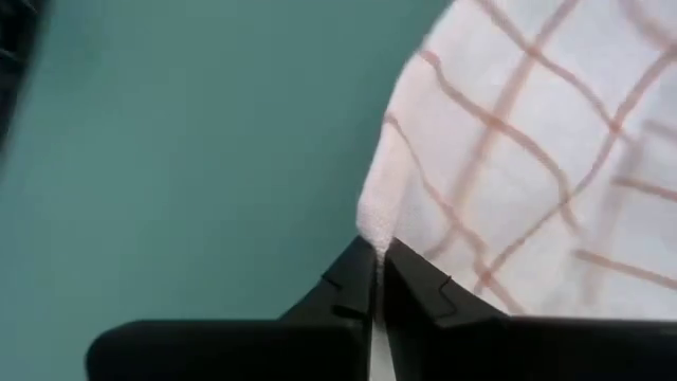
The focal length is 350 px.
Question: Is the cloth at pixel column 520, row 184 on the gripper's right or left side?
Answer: Relative to the gripper, the cloth at pixel column 520, row 184 is on the right.

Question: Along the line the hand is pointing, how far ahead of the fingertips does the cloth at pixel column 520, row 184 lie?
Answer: The fingertips would come level with the cloth at pixel column 520, row 184 after a forward move of 8.5 cm.

